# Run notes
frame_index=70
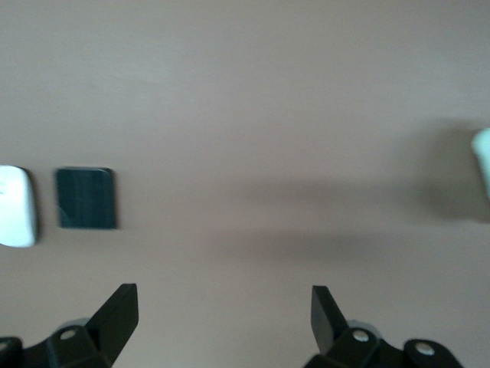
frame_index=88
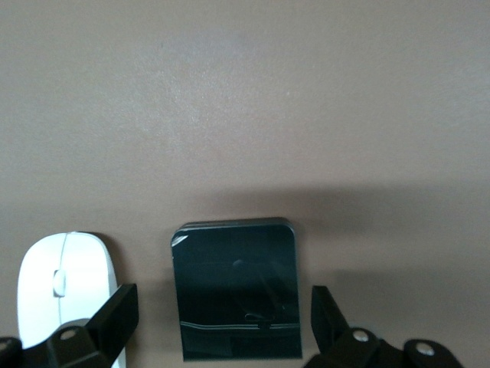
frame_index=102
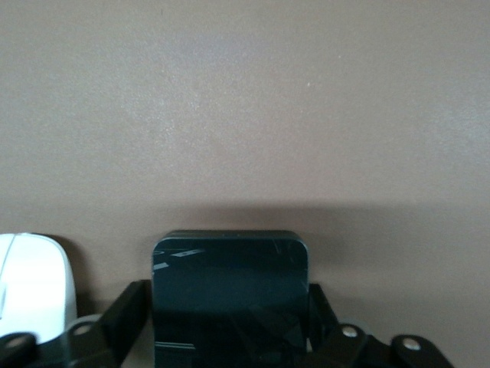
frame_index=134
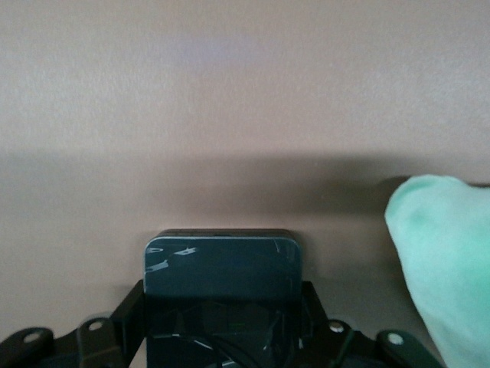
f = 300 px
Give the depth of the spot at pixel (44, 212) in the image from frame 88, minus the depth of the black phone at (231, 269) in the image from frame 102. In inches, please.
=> 2.5 inches.
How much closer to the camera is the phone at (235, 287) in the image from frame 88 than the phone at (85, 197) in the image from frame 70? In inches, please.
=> 8.7 inches.
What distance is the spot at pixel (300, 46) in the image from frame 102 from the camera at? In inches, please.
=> Approximately 5.9 inches.
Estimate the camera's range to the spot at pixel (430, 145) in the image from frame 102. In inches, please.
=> Approximately 5.9 inches.
